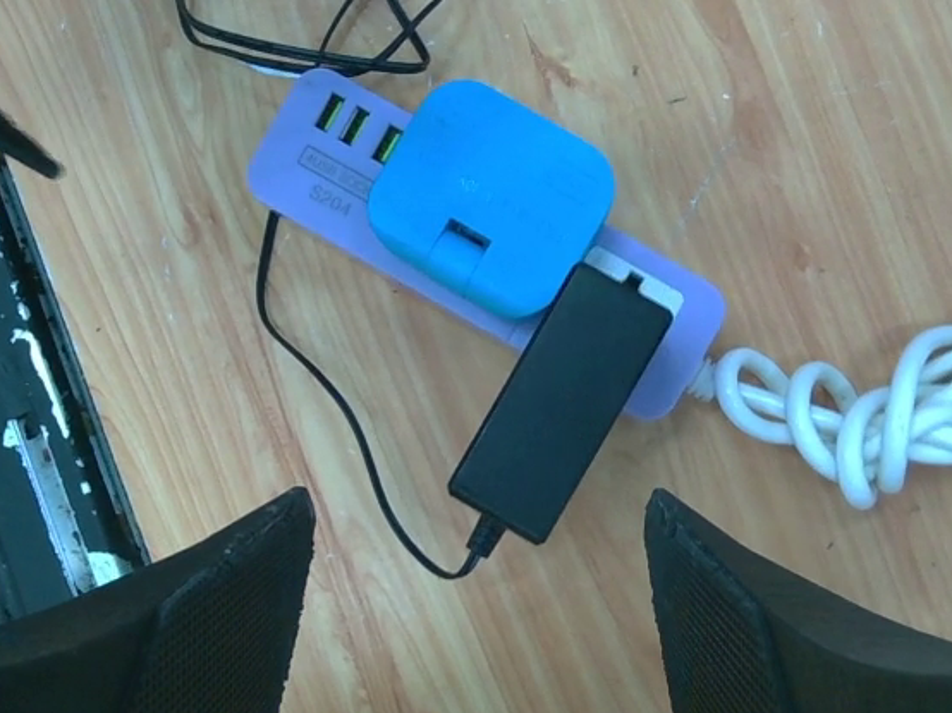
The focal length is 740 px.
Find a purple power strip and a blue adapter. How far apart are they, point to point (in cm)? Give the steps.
Purple power strip: at (313, 172), depth ~ 23.8 cm
Blue adapter: at (490, 198), depth ~ 21.9 cm
Difference in the image plane ~ 5.9 cm
Depth difference = 23.8 - 21.9 = 1.9 cm
Straight-line distance = sqrt(difference in the image plane**2 + depth difference**2) = sqrt(5.9**2 + 1.9**2) = 6.2 cm
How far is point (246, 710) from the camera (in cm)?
10.9
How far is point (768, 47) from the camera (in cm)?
26.2
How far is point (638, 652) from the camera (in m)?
0.26
